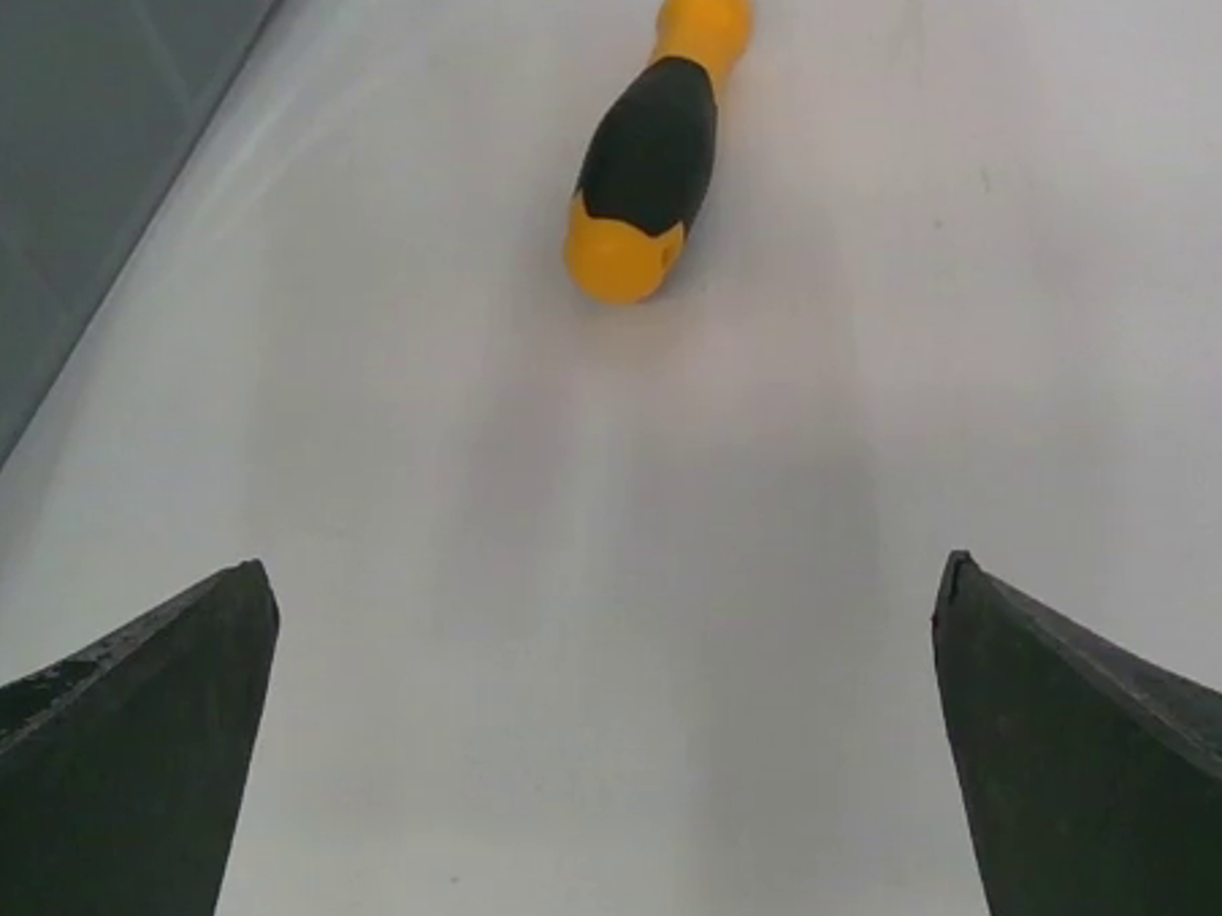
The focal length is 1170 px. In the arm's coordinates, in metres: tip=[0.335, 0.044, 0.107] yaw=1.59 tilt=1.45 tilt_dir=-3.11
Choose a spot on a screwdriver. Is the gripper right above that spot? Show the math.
Screwdriver: at (648, 169)
Going straight down, the gripper lands at: (649, 808)
Offset right in the picture ≈ 0.004 m
Offset up in the picture ≈ 0.143 m
Picture right, in the arm's axes = (cos(yaw), sin(yaw)) = (cos(1.59), sin(1.59)) = (-0.019, 1.000)
Picture up, in the arm's axes = (-sin(yaw), cos(yaw)) = (-1.000, -0.019)
Move = offset right × picture right + offset up × picture up = 0.004 × (-0.019, 1.000) + 0.143 × (-1.000, -0.019) = (-0.143, 0.001) m
Goal = tip + move = (0.335, 0.044) + (-0.143, 0.001) = (0.192, 0.045) m
Distance to move = √((-0.143)² + 0.001²) = 0.143 m
Lined up (within 0.02 m)? 0.143 ≥ 0.02, so no
